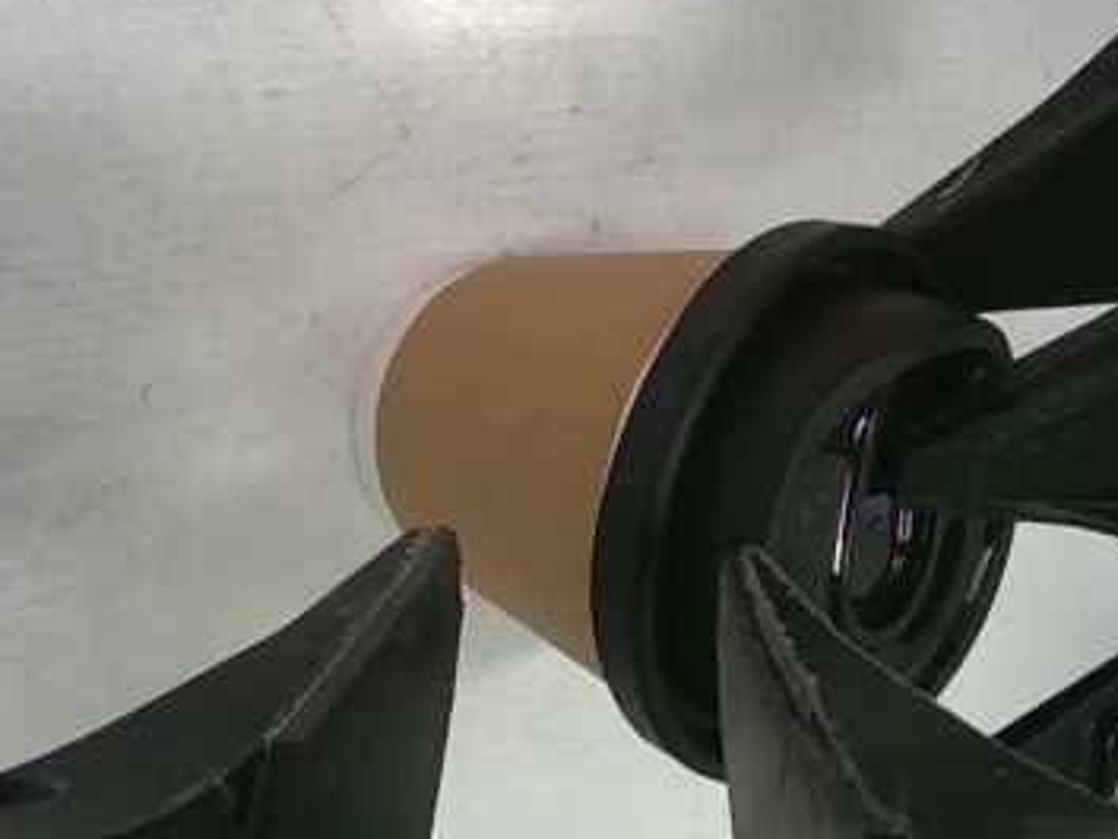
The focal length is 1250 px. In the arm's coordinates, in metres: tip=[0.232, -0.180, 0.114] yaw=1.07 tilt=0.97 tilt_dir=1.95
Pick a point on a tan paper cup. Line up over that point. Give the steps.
Tan paper cup: pixel (511, 378)
Spot straight below the gripper: (221, 432)
Offset right in the image ≈ 0.023 m
Offset up in the image ≈ 0.015 m
Image right, in the arm's axes = (cos(yaw), sin(yaw)) = (cos(1.07), sin(1.07)) = (0.480, 0.877)
Image up, in the arm's axes = (-sin(yaw), cos(yaw)) = (-0.877, 0.480)
Move = offset right × image right + offset up × image up = 0.023 × (0.480, 0.877) + 0.015 × (-0.877, 0.480) = (-0.002, 0.027) m
Target = tip + move = (0.232, -0.180) + (-0.002, 0.027) = (0.230, -0.153) m
Distance to move = √((-0.002)² + 0.027²) = 0.027 m
Lined up to begin with (within 0.02 m)? 0.027 ≥ 0.02, so no
